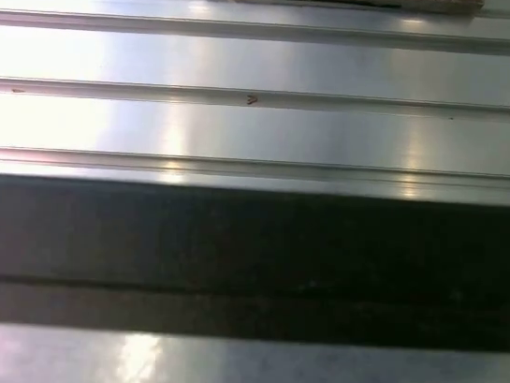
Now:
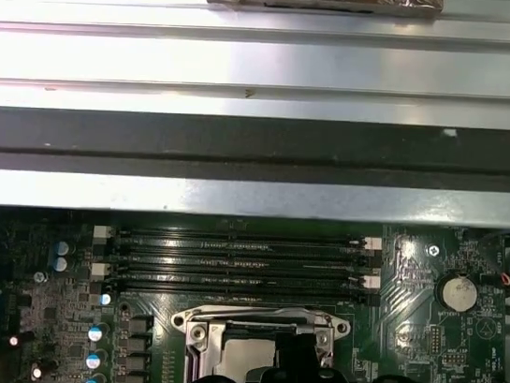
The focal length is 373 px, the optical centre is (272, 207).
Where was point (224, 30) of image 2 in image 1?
[224, 25]
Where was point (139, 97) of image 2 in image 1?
[123, 103]
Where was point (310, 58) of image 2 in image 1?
[325, 60]
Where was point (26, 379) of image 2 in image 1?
out of view
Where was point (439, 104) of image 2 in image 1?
[477, 117]
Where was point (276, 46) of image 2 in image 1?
[287, 45]
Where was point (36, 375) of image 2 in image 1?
out of view
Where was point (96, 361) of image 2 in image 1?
out of view
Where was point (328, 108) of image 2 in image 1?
[346, 119]
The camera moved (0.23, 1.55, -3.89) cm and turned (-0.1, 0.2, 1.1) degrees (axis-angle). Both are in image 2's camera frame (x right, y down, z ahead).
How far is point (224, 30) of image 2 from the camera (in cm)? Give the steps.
Match in image 1: (224, 25)
Lens distortion: small
Without the rotation = (224, 25) rotated by (0.1, -0.2, -1.1) degrees = (219, 25)
Shift in x = 219 - 224 = -5 px, too small to triangulate
Depth ≈ 25.0 cm
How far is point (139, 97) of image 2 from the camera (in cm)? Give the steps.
Match in image 1: (123, 103)
Lens distortion: small
Without the rotation = (123, 103) rotated by (0.1, -0.2, -1.1) degrees = (119, 105)
Shift in x = 119 - 139 = -20 px
Pixels from centre = 119 - 272 = -153 px
Depth = (focal length × move right - pixels from centre × move ahead) / shift = (373 × 0.23 - (-153) × (-3.89)) / (-20) = (85.79 - 595.17) / (-20) = -509.38 / (-20) = 25.5 cm
